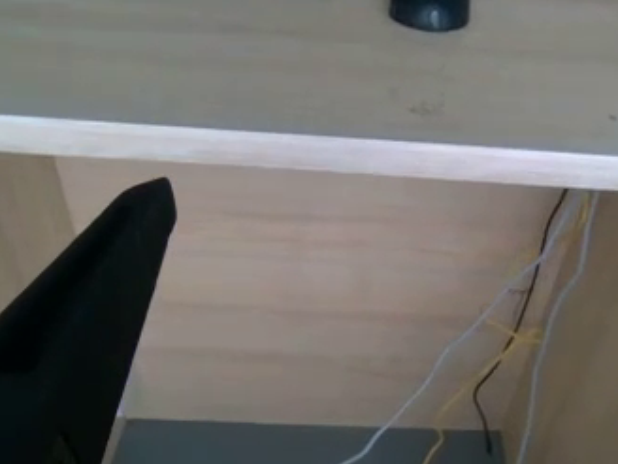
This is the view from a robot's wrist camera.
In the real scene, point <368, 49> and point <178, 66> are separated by 0.104 m, point to point.
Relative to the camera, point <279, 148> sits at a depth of 0.267 m.
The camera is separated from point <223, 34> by 0.346 m.
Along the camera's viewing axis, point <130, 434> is 1.169 m out.
